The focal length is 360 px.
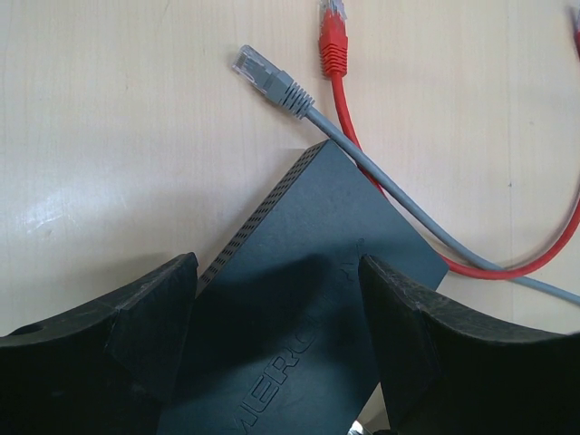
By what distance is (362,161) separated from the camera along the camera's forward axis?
0.603 ft

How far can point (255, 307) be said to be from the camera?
0.149 m

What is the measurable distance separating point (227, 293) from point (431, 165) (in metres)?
0.150

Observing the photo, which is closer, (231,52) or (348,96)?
(231,52)

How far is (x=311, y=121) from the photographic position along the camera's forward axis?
0.619ft

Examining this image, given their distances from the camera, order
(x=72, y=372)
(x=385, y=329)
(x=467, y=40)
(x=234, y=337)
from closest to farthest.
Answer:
(x=72, y=372), (x=385, y=329), (x=234, y=337), (x=467, y=40)

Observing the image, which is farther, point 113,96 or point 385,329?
point 113,96

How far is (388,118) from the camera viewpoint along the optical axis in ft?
0.681

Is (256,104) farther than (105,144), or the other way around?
(256,104)

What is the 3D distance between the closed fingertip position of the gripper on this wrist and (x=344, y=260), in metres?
0.033

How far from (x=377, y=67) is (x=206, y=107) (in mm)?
104

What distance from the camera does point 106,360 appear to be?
78mm

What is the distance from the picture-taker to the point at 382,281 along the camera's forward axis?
115 millimetres

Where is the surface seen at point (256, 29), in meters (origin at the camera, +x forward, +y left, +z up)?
(0.178, 0.018, 0.098)

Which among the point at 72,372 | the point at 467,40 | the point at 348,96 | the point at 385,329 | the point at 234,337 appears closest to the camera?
the point at 72,372

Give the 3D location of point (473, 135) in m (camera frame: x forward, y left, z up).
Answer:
(0.234, -0.120, 0.058)

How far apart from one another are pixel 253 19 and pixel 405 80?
96 millimetres

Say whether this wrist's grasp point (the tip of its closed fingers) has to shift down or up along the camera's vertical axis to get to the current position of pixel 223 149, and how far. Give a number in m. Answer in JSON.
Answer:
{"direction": "up", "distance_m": 0.052}

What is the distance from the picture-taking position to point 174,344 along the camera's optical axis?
12.1cm

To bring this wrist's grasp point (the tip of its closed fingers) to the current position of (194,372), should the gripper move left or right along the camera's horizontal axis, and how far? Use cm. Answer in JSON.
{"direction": "left", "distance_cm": 3.3}

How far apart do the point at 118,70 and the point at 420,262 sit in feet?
0.552

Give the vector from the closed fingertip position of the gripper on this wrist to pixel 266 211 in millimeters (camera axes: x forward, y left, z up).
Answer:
(6, 5, 21)

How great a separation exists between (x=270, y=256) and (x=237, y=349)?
40 millimetres

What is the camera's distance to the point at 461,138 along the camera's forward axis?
23.0cm

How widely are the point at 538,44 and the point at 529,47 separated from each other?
10mm

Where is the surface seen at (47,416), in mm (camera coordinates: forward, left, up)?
(63, 44, -35)

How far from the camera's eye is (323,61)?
189mm
